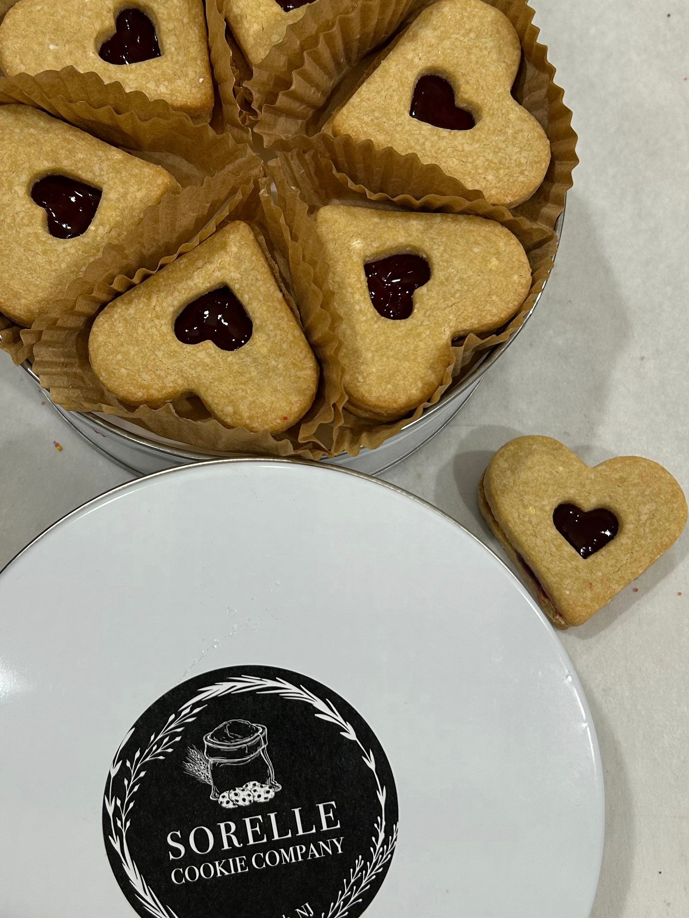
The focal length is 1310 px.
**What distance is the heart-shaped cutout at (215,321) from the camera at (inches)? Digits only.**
14.4

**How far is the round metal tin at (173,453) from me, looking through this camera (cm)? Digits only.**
36.8

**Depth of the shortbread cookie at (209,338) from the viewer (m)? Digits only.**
0.366

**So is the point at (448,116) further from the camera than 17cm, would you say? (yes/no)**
Yes

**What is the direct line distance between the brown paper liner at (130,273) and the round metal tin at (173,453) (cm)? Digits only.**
5.2

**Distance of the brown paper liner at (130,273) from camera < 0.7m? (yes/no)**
Yes

